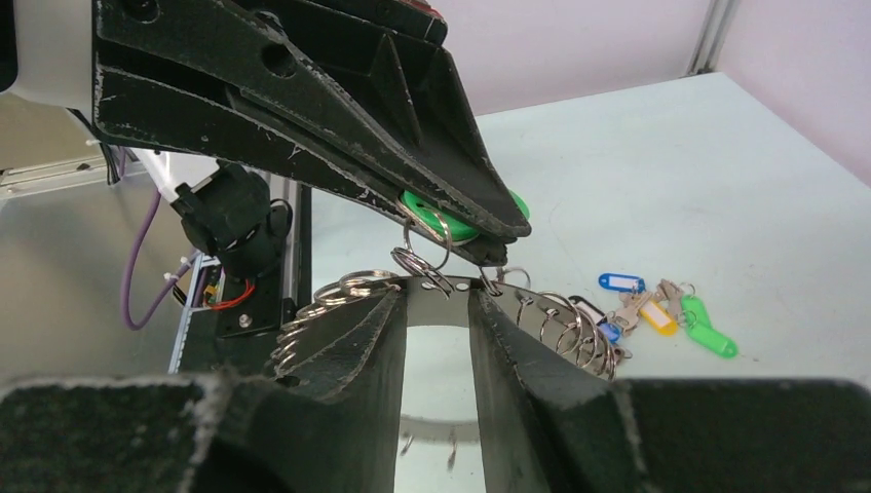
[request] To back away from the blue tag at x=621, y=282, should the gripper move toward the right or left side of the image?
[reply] Left.
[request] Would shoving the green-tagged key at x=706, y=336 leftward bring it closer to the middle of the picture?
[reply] Yes.
